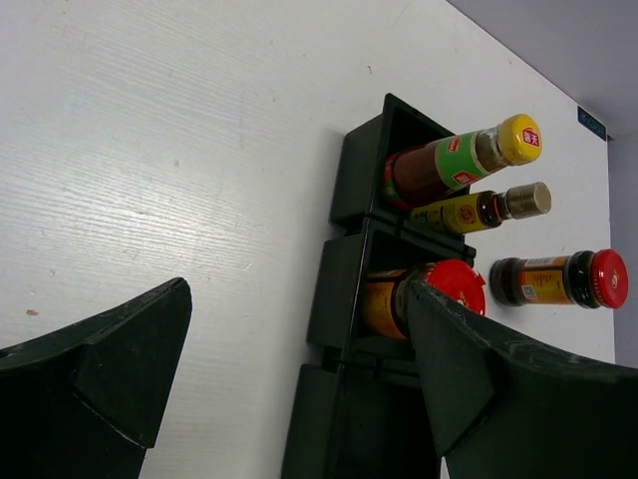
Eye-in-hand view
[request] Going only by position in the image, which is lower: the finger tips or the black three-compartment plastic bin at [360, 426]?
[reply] The black three-compartment plastic bin at [360, 426].
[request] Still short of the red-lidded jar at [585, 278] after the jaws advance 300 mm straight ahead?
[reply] No.
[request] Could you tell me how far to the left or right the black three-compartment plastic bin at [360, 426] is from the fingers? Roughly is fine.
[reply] 0.05 m right.
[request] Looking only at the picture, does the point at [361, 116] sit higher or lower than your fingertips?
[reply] Higher.
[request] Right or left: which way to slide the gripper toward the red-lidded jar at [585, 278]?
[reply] Right.
